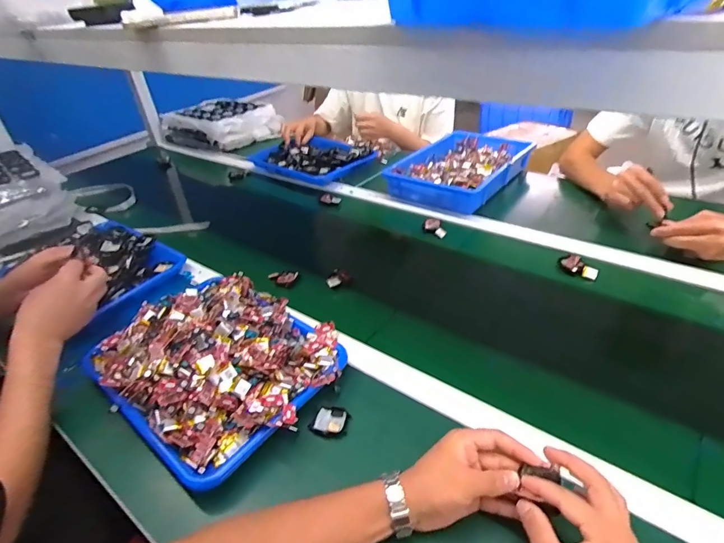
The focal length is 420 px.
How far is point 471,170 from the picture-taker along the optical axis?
101.1 cm

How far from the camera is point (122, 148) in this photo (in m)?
1.861

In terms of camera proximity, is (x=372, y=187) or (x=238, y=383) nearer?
(x=238, y=383)

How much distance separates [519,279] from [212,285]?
53.6cm

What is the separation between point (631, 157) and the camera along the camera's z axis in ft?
3.175

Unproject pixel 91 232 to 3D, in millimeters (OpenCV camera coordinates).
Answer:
(-564, -81, 881)

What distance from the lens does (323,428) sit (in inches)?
20.41

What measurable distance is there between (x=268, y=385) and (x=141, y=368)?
17.6 centimetres

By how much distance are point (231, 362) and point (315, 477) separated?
0.171 metres

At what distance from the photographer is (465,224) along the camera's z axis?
0.856m

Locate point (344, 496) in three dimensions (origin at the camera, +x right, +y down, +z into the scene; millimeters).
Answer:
(-16, 208, 392)

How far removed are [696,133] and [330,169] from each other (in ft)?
2.652

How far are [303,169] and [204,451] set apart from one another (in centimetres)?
80.0

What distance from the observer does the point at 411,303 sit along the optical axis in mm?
764

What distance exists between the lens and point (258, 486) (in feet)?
1.570

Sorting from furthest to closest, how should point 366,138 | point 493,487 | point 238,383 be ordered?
1. point 366,138
2. point 238,383
3. point 493,487

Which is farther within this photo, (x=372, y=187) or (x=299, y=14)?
(x=372, y=187)

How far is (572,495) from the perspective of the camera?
13.90 inches

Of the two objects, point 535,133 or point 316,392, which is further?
point 535,133

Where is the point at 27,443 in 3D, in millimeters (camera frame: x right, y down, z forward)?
(-419, 215, 529)

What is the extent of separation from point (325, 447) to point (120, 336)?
1.186 feet

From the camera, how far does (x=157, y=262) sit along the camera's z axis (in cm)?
82.7

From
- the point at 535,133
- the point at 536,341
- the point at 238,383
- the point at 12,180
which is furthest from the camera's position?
the point at 535,133
